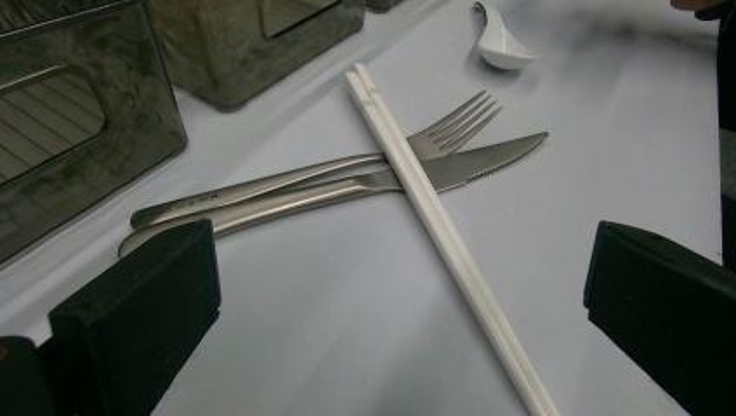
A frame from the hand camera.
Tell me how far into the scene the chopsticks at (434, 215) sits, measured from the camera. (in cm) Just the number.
17.8
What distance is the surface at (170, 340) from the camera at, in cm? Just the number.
6.8
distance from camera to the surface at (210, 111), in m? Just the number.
0.219
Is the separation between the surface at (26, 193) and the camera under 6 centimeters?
nope
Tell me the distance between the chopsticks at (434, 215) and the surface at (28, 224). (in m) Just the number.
0.169
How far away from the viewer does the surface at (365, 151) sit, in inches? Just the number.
8.2
